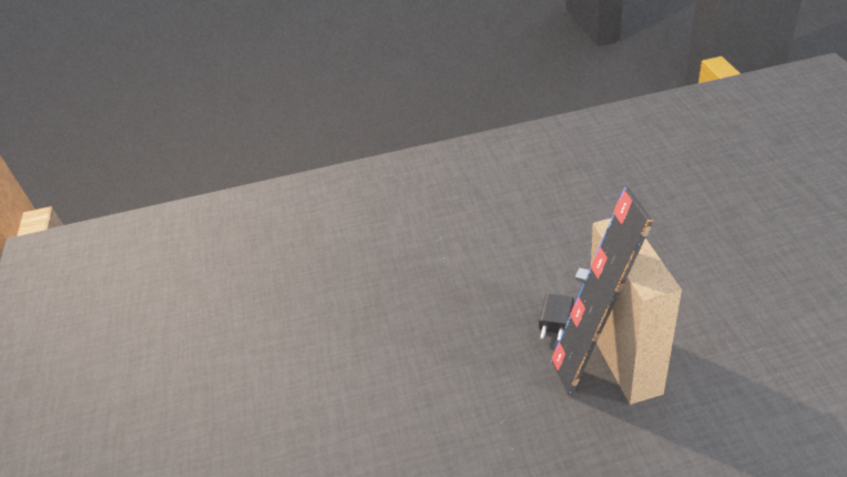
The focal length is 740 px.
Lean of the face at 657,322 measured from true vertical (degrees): 0
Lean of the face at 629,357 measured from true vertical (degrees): 0
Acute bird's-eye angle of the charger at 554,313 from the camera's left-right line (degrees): 73
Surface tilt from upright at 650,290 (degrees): 90
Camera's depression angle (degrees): 42
